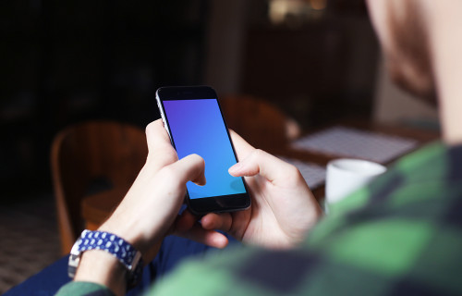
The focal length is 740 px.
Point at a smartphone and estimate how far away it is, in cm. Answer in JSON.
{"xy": [206, 142], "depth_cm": 80.1}
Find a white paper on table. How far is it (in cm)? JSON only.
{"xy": [356, 144], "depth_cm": 141.5}
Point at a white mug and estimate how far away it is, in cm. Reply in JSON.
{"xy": [348, 177], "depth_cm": 93.8}
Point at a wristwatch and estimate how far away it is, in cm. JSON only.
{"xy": [110, 248], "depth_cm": 70.3}
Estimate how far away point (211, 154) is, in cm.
79.6
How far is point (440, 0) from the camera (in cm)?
52.3
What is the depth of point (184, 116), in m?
0.813
